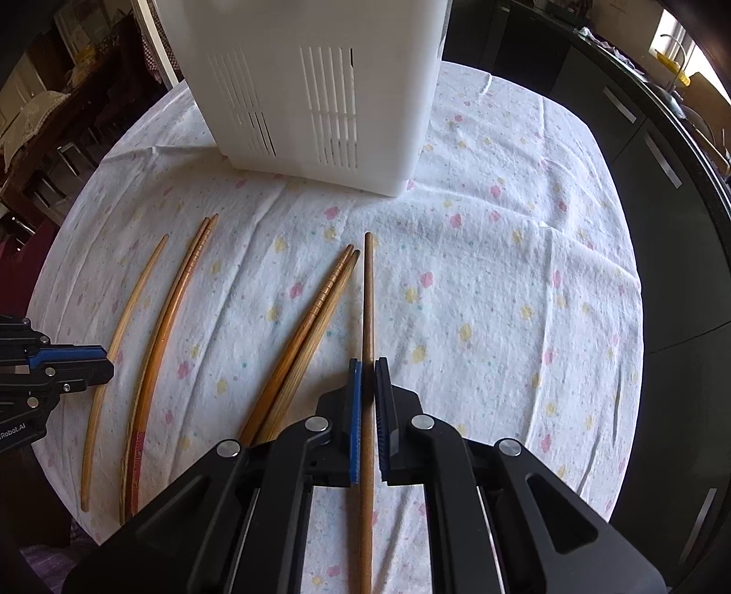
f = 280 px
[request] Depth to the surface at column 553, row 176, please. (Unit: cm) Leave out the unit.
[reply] 17.6
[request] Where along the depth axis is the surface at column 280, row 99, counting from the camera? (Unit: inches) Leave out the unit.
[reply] 4.2
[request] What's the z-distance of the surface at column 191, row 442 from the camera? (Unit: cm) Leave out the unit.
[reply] 11.7
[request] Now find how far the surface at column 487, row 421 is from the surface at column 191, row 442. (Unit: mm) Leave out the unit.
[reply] 155
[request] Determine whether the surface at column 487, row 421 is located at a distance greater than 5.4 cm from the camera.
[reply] Yes
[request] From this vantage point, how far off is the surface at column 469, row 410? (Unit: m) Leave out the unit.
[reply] 0.124
